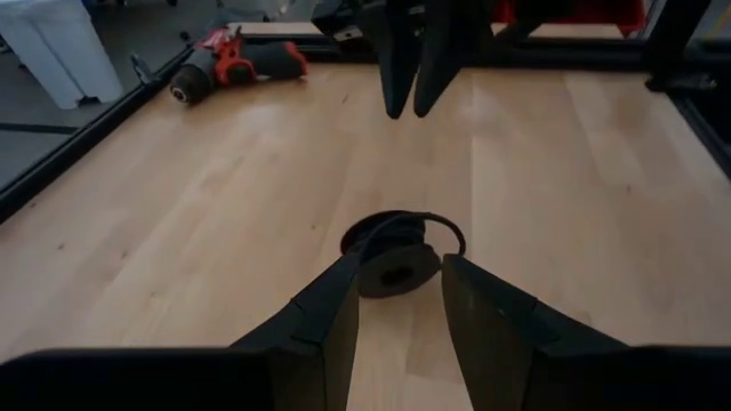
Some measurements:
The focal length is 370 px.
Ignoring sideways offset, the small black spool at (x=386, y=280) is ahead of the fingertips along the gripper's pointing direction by 5.6 in.
